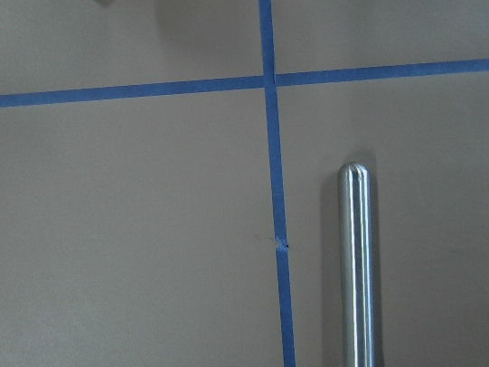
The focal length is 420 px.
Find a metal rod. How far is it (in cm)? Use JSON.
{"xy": [354, 234], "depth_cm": 33.6}
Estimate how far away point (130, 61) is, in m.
0.340
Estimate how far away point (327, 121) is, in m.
0.344
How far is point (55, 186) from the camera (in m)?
0.347
